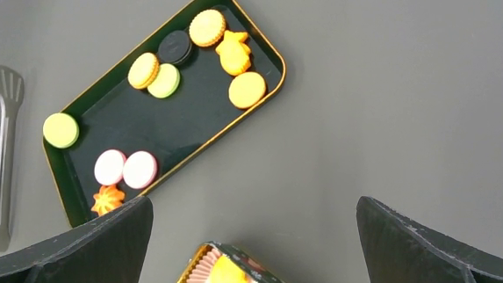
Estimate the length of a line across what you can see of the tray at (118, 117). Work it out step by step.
True size ≈ 31.5 cm
Edge pixels: (58, 191), (257, 28)
Apparent size = √((257 - 58)² + (191 - 28)²) = 257 px
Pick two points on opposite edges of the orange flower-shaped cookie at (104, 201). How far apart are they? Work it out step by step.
True size ≈ 3.7 cm
Edge pixels: (96, 212), (116, 189)
Apparent size = √((116 - 96)² + (212 - 189)²) = 30 px
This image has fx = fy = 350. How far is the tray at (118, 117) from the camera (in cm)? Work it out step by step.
Depth = focal length · true size / apparent size = 350 · 31.5 / 257 = 42.9 cm
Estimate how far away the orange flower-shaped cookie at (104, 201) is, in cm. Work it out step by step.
Depth = focal length · true size / apparent size = 350 · 3.7 / 30 = 43.2 cm
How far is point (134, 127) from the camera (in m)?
0.44
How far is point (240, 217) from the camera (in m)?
0.36
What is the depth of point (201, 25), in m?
0.43
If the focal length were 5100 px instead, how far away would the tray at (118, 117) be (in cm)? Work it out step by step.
Depth = focal length · true size / apparent size = 5100 · 31.5 / 257 = 625.1 cm
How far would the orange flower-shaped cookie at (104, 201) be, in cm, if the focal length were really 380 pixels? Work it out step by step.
Depth = focal length · true size / apparent size = 380 · 3.7 / 30 = 46.9 cm
